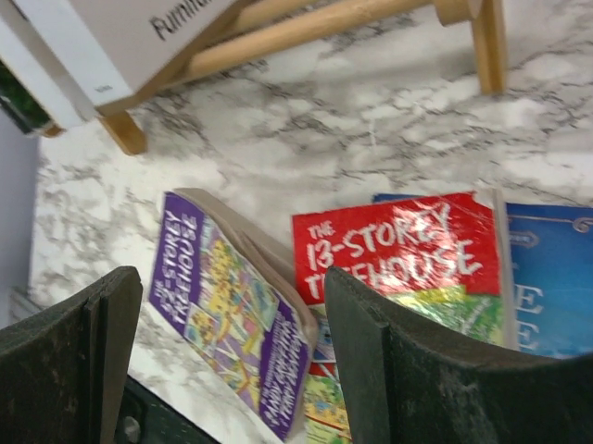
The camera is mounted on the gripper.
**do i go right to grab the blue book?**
Yes.

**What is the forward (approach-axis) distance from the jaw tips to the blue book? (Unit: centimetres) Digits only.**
3.4

